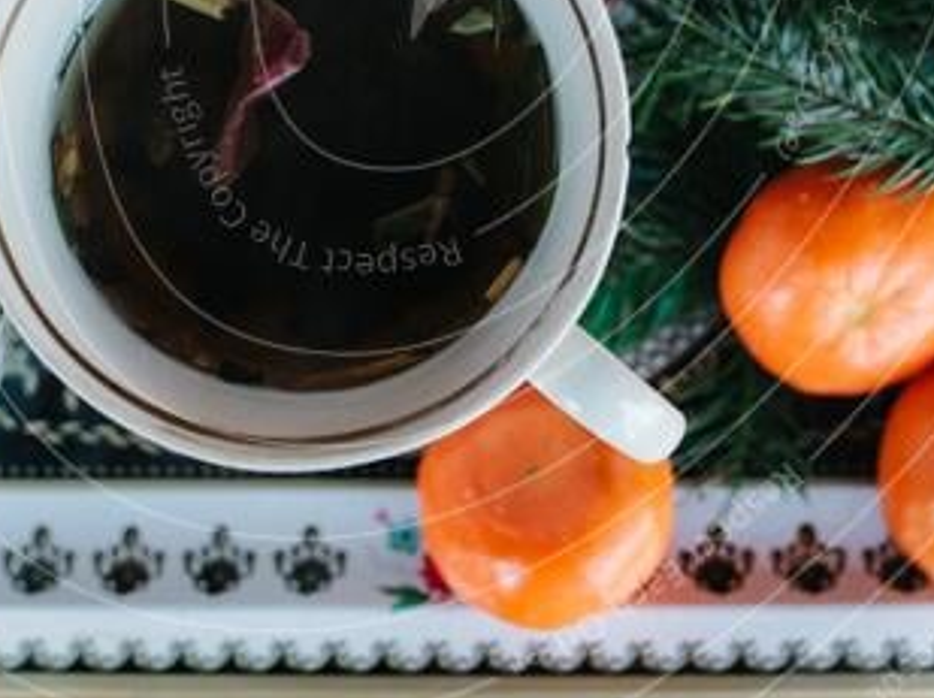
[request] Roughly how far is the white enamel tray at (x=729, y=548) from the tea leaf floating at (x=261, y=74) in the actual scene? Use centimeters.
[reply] 14.0 cm
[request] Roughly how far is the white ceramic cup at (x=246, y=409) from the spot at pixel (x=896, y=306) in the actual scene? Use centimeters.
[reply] 12.2 cm
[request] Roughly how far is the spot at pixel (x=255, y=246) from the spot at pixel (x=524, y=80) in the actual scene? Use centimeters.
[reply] 5.5 cm
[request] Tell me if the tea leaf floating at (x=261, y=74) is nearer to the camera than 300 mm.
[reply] no
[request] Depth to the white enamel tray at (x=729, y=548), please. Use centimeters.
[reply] 50.4 cm
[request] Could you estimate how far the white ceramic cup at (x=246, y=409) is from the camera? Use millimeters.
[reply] 425 mm
